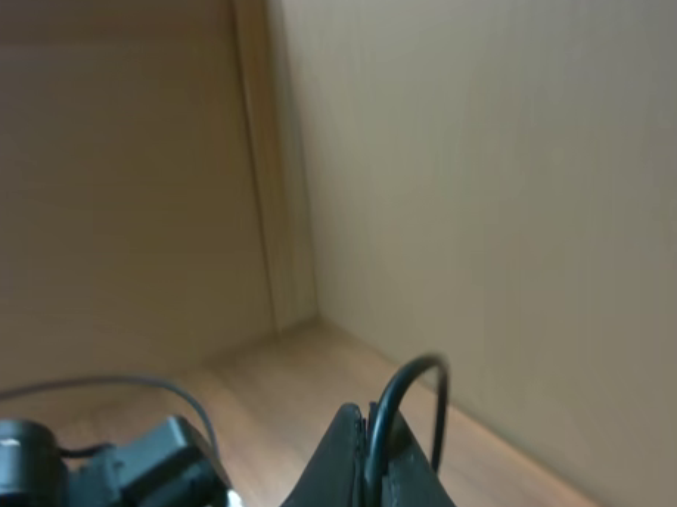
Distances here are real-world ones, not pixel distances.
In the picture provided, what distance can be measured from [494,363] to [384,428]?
0.69 metres

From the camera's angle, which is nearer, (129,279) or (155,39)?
(155,39)

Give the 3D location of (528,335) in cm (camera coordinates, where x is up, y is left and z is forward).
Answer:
(-11.2, -26.2, 64.0)

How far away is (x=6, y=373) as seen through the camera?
2.655ft

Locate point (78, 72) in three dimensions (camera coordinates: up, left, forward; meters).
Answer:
(0.279, 0.399, 0.761)

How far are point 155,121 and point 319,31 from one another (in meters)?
0.32

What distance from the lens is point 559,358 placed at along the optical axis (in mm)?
610

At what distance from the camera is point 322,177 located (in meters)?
0.94

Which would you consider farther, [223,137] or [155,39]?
[223,137]

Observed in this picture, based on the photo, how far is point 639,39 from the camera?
0.43 m

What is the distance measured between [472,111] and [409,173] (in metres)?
0.16

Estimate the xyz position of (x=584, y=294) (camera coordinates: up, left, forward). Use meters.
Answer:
(-0.048, -0.294, 0.550)

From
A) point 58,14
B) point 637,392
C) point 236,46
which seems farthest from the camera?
point 236,46

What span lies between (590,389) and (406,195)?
1.251 ft

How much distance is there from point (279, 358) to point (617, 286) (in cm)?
66.6

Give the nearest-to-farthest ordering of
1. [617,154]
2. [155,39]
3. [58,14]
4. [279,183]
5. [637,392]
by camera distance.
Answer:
1. [617,154]
2. [637,392]
3. [58,14]
4. [155,39]
5. [279,183]

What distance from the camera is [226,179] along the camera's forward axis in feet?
3.06

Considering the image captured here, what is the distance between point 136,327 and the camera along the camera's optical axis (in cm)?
91.0

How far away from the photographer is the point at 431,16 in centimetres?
61.2

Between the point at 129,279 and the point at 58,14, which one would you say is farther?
the point at 129,279

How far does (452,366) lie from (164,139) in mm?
631

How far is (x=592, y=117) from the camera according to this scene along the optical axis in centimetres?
48.2

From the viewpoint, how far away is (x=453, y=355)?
2.582 ft
